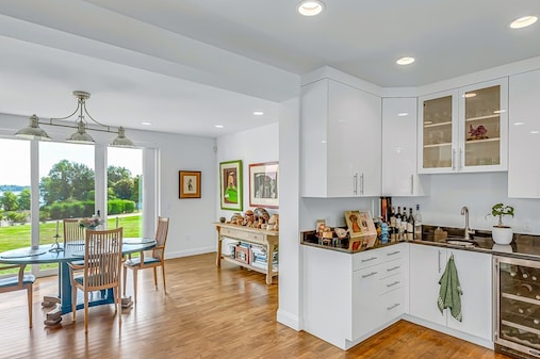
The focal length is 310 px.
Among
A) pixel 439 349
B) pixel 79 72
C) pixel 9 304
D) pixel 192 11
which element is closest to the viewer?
pixel 192 11

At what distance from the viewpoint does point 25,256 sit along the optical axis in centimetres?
360

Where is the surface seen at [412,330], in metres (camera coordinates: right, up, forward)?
(1.49, -1.58, 3.13)

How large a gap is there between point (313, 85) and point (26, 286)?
378 centimetres

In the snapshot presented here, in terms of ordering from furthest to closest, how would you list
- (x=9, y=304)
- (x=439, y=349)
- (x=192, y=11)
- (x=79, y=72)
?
(x=9, y=304) > (x=79, y=72) > (x=439, y=349) > (x=192, y=11)

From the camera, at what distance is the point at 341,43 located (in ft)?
8.14

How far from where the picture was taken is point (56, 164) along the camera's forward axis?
5663 millimetres

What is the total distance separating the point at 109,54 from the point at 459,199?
3.66 m

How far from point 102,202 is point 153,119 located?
1906 millimetres

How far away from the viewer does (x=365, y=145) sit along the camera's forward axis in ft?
11.0

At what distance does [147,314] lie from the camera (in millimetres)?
3729

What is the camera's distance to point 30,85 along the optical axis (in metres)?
3.70

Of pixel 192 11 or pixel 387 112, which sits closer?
pixel 192 11

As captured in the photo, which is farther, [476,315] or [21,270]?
[21,270]

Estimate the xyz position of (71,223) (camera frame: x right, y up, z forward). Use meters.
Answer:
(-2.80, -0.63, 4.60)

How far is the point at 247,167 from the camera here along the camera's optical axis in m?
6.42

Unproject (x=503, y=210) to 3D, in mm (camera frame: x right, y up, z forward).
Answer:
(2400, -318, 3070)

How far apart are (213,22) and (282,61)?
0.83 meters

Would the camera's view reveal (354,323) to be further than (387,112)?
No

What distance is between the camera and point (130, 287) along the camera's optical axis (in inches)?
188

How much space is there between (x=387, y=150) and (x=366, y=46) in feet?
4.49

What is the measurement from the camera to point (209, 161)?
7.40 m

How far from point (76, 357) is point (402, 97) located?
4.16 meters
